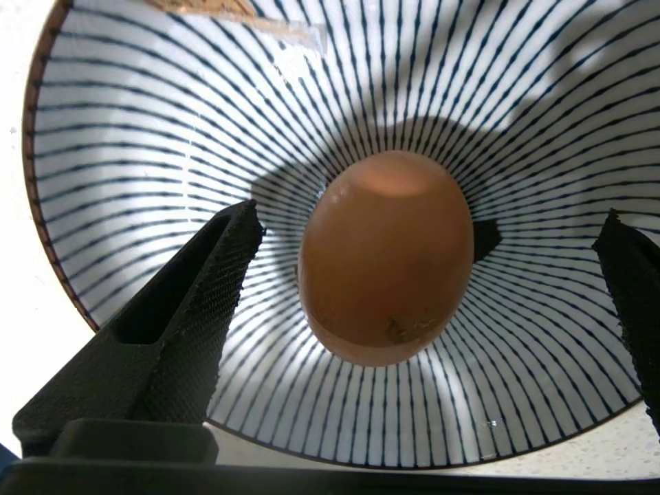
1. Tell me how wide the egg near (x=385, y=258) is. Tell me briefly.
4.3 cm or so.
2. What depth would a depth sensor at the camera report for the egg near (x=385, y=258)? Tell me briefly.
Looks like 10.4 cm.
3. Looking at this photo, what's the depth of the striped bowl near (x=632, y=137)? Tell me briefly.
Maybe 11.3 cm.
4. So how far is the striped bowl near (x=632, y=137) from the egg near (x=385, y=258)? Tell me briefly.
7.1 cm
